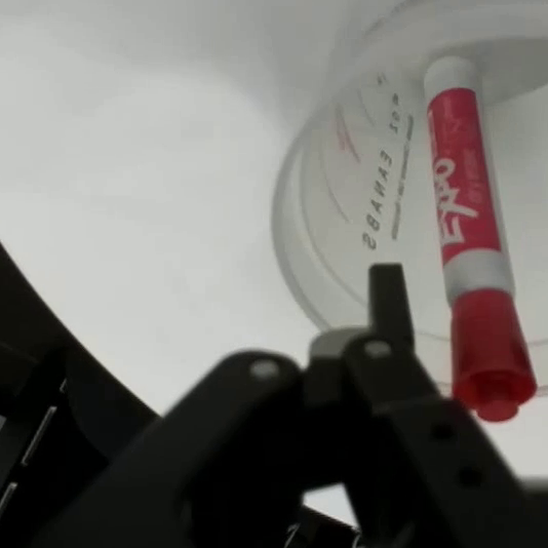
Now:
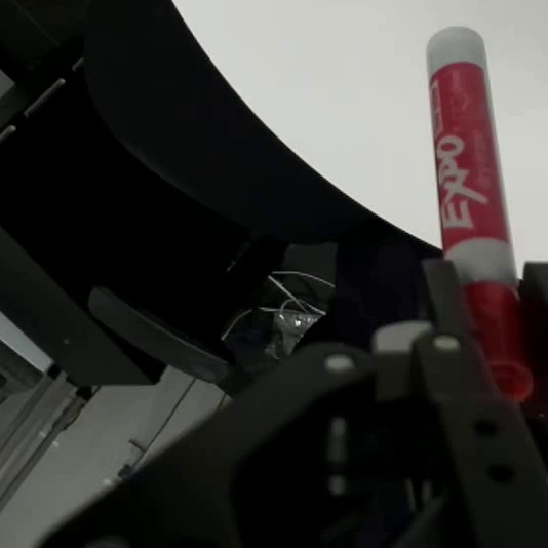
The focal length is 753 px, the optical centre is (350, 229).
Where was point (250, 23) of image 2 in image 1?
hidden
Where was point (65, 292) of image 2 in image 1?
out of view
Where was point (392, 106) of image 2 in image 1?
hidden
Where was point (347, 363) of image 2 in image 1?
on the gripper
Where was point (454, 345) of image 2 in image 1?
on the gripper
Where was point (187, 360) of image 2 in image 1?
out of view
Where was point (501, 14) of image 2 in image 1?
out of view
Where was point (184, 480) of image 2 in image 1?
on the gripper
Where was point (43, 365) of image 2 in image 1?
out of view
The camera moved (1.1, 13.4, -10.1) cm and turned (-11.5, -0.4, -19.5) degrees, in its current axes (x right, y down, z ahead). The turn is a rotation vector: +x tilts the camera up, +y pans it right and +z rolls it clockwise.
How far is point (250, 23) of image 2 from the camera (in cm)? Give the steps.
In image 1: hidden, so can't triangulate
Depth ≈ 48.9 cm
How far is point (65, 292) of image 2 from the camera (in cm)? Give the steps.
In image 1: out of view, so can't triangulate
Depth ≈ 122.9 cm
